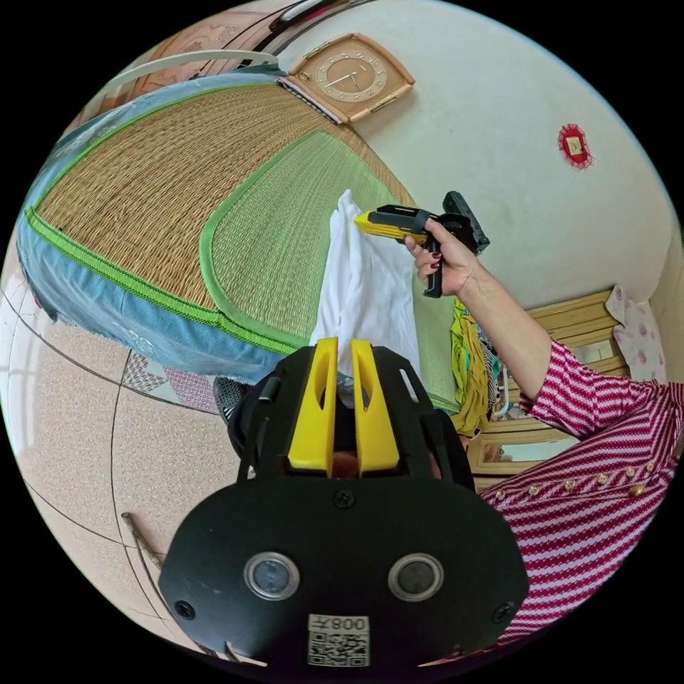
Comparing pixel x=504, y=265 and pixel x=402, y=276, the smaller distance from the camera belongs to pixel x=402, y=276.
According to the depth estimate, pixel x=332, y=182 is 39.3 cm from the camera.
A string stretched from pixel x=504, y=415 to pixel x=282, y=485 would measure 204.8 cm.
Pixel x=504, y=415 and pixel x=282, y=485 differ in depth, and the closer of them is pixel x=282, y=485.
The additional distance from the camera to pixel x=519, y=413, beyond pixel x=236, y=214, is 112.9 cm.
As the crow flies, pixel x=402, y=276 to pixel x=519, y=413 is 181.9 cm.
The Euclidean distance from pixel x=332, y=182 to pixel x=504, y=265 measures 148.6 cm.
